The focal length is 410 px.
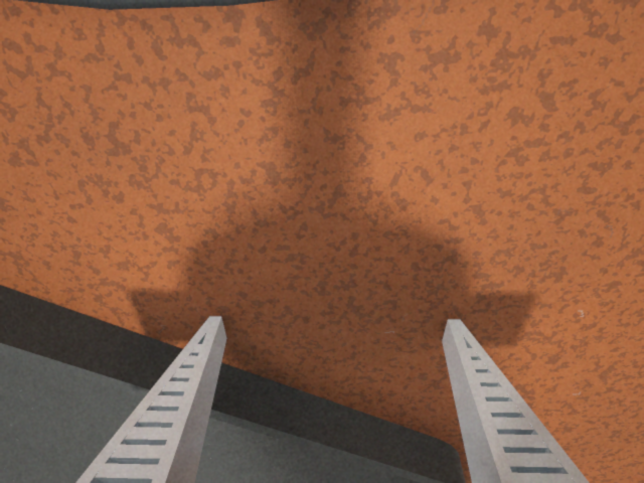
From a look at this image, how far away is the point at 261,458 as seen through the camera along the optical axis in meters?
0.178

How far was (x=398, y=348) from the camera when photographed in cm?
13.7

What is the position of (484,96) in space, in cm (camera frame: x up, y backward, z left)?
(3.1, -8.7, -3.4)

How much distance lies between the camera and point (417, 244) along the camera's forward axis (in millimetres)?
110

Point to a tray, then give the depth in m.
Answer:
(89, 414), 0.160 m

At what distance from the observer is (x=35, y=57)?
84mm

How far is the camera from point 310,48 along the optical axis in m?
0.082

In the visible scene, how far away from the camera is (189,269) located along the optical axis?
0.386 ft

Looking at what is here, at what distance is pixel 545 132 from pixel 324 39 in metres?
0.052

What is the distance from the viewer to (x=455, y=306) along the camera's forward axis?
0.124 metres

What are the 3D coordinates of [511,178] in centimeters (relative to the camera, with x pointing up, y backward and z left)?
(1.5, -9.8, -4.5)

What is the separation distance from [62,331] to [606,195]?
0.153 m

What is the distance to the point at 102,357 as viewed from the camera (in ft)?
0.405
